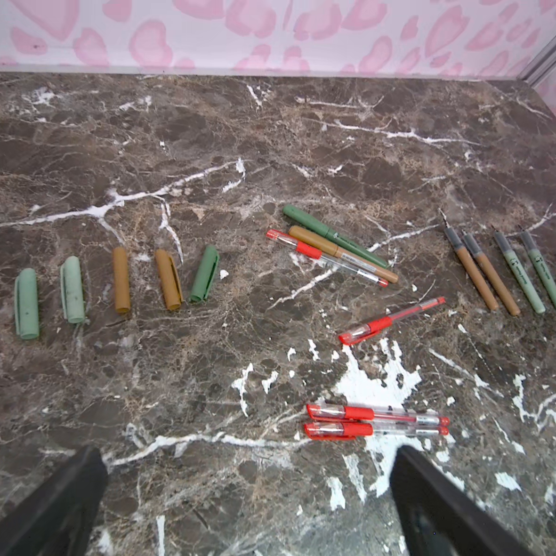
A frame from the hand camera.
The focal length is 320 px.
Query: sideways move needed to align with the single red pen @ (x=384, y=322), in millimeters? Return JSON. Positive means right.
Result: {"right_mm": 149}
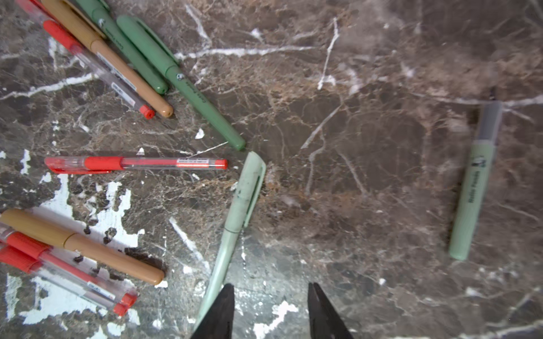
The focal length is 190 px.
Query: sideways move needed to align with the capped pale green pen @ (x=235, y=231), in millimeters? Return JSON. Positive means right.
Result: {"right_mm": -31}
